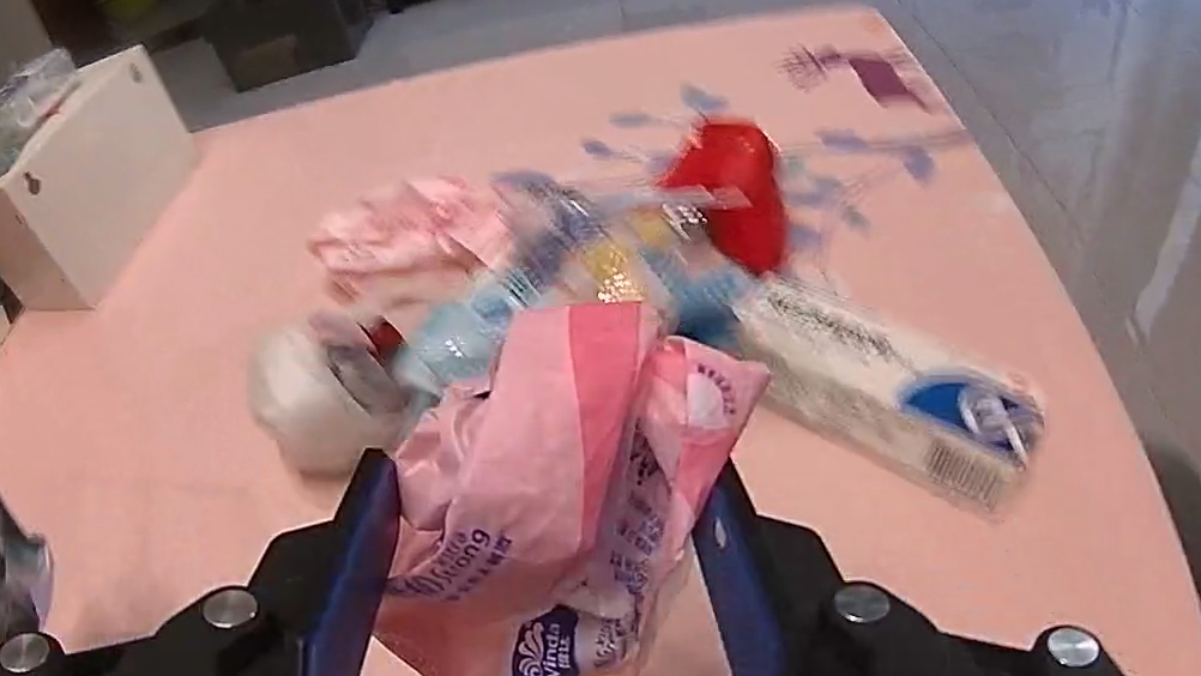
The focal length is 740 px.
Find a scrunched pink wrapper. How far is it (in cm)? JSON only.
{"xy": [554, 487], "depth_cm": 10.1}
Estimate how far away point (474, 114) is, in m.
0.519
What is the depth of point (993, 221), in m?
0.336
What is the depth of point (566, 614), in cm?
10.7
